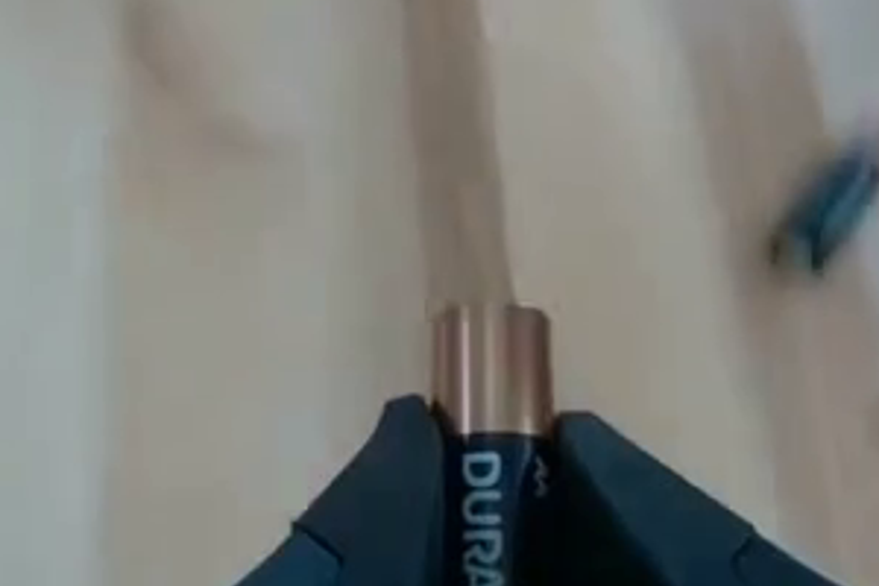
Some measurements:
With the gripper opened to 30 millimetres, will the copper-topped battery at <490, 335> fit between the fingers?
yes
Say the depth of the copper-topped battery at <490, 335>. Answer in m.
0.097 metres from the camera.
